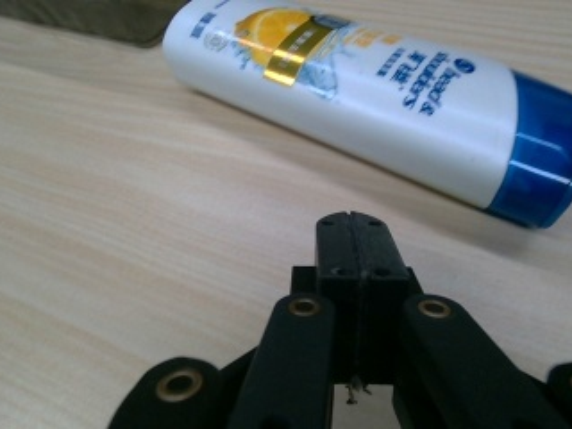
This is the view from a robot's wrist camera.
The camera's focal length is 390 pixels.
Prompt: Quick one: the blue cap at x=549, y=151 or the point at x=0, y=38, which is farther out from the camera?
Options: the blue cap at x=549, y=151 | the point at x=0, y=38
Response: the point at x=0, y=38

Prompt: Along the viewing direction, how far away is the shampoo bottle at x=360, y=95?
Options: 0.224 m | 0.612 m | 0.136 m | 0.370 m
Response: 0.136 m

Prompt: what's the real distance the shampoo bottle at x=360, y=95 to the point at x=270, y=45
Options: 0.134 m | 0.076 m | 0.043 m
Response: 0.043 m

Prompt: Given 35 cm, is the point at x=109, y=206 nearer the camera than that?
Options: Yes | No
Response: Yes

